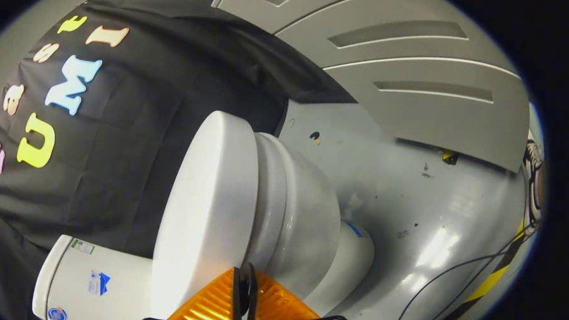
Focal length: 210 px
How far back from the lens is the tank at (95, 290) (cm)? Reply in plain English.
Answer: From where the picture was taken, the tank at (95, 290) is about 19.0 centimeters away.
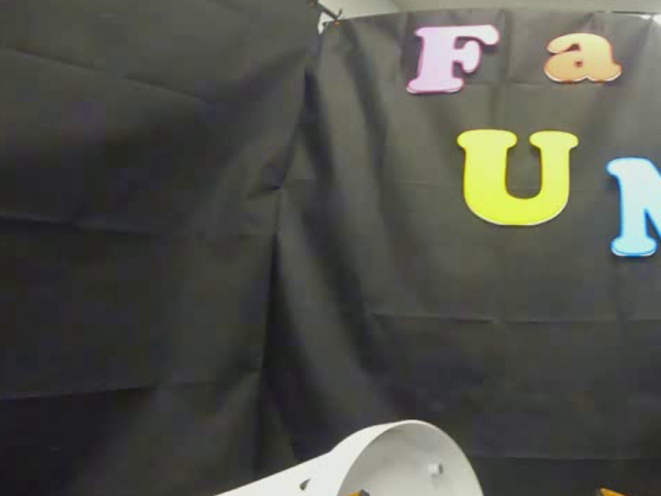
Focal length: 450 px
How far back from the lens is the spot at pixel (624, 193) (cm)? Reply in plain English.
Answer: From where the picture was taken, the spot at pixel (624, 193) is about 97.3 centimeters away.
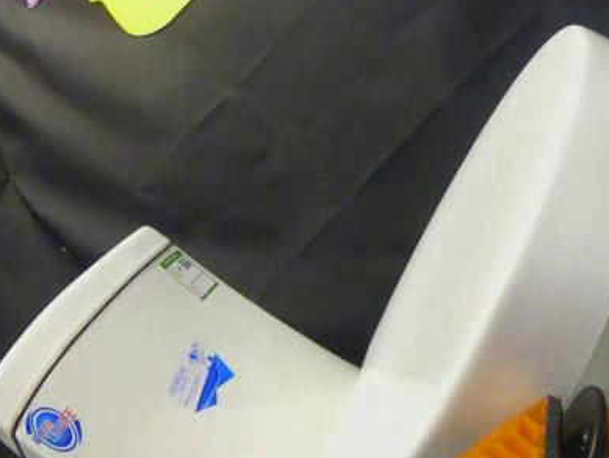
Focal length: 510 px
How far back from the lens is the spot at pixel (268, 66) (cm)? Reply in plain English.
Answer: From where the picture was taken, the spot at pixel (268, 66) is about 103.1 centimeters away.
